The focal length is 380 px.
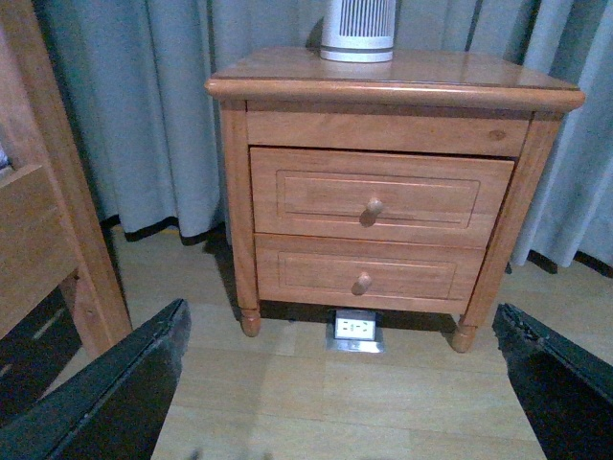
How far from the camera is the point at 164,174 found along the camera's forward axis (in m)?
0.936

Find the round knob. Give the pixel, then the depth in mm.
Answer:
[374,205], 524 mm

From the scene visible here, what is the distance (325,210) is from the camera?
541 millimetres

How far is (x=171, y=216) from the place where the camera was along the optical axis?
1.007 meters

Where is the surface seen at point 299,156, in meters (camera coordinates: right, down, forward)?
(-0.009, -0.103, 0.500)

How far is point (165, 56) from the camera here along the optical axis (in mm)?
726

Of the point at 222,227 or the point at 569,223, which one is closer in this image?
the point at 569,223

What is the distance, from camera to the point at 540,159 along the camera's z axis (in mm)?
473

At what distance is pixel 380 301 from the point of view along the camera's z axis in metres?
0.626

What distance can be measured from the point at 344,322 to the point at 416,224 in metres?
0.295

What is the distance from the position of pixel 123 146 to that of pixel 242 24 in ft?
1.191

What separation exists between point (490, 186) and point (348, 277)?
0.797ft

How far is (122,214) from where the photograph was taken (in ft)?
2.983

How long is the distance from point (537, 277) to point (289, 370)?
0.656m

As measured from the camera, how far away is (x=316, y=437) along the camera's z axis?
595mm

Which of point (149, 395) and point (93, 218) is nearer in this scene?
point (149, 395)

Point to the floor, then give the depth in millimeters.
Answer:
[316, 403], 642 millimeters

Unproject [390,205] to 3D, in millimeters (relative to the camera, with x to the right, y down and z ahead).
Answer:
(115, -41, 523)

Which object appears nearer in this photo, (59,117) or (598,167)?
(59,117)

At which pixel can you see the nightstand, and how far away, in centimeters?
[393,94], 43.5 centimeters
